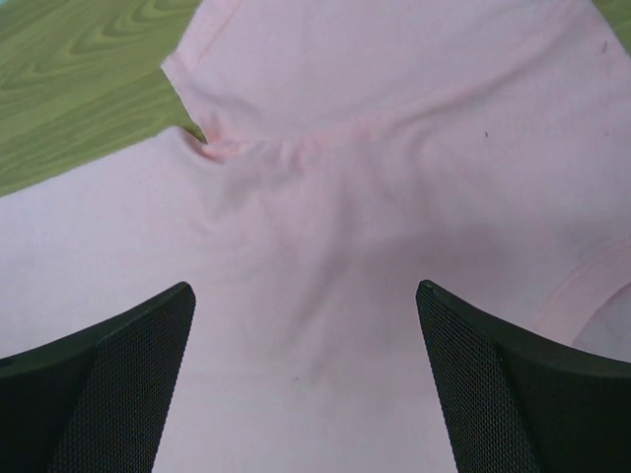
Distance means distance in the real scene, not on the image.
Determine the distance from the spot at <123, 276> to the spot at <394, 456>. Reply in plain English.
I'd say 22.9 cm.
Let me know the depth of the spot at <396, 238>. Reply in plain English.
21.7 cm.
Less than 52 cm between the lens and the spot at <394, 456>?
Yes.
In terms of distance from the camera, by what margin does the spot at <67, 74> exceed the spot at <572, 422>? Reply in plain English.
The spot at <67, 74> sits 24.2 cm further back.
distance from camera to the spot at <123, 276>? Reply in plain English.
29.5 cm or so.
